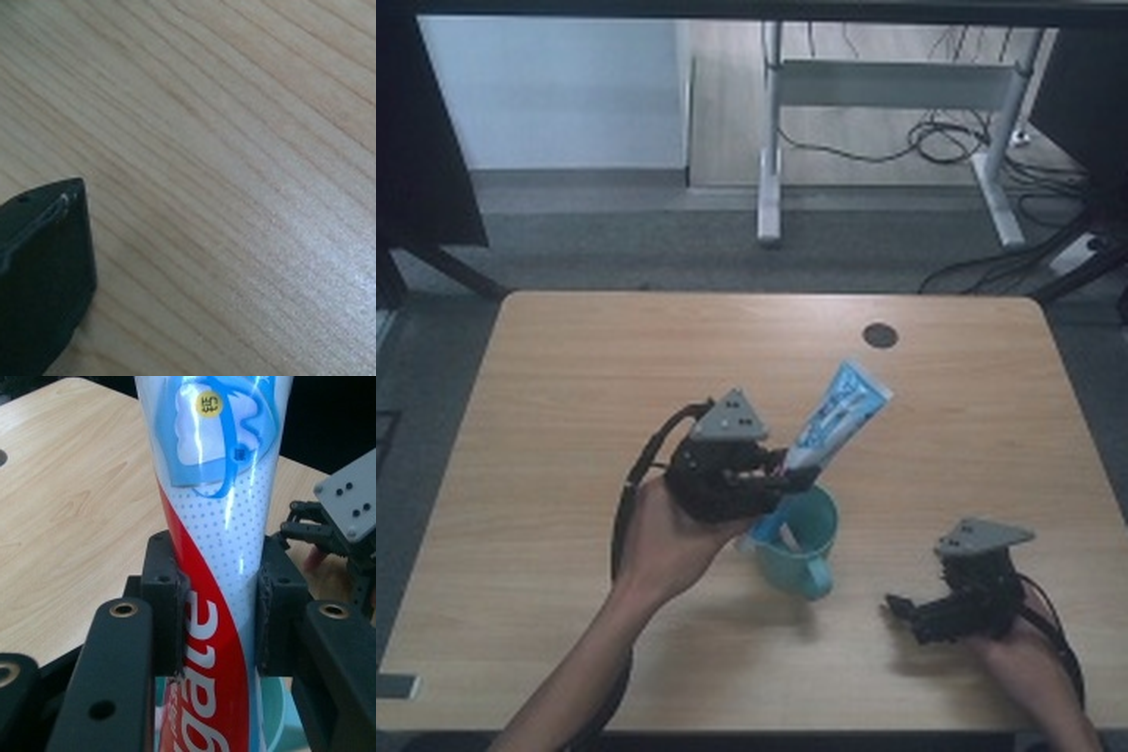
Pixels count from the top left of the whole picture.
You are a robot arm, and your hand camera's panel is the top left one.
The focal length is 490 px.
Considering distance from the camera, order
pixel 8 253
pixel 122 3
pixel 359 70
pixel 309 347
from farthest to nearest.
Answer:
pixel 122 3 > pixel 359 70 > pixel 309 347 > pixel 8 253

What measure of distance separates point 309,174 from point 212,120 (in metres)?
0.026

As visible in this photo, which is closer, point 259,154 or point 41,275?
point 41,275

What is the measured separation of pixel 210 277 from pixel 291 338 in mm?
20

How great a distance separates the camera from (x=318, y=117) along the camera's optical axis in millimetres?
110

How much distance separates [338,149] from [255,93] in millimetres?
25

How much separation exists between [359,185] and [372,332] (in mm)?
31

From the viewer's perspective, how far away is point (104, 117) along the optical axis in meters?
0.120

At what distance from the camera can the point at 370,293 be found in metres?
0.092

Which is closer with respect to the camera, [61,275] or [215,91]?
[61,275]

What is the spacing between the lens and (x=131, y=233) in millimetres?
107

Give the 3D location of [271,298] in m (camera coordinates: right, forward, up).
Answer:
(0.017, 0.096, -0.022)

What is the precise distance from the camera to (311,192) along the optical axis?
0.103 m

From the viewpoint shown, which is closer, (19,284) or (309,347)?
(19,284)

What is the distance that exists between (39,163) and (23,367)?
5.7 centimetres

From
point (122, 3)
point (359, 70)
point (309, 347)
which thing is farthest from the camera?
point (122, 3)

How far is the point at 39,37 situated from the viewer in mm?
134

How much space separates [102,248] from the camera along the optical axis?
107mm

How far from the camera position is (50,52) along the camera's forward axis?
0.131 metres

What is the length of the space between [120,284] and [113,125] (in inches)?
1.49

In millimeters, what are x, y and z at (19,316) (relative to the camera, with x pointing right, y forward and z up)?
(-21, 69, -16)

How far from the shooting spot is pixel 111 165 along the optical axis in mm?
114

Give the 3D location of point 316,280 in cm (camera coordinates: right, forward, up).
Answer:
(2.6, 9.5, -1.8)
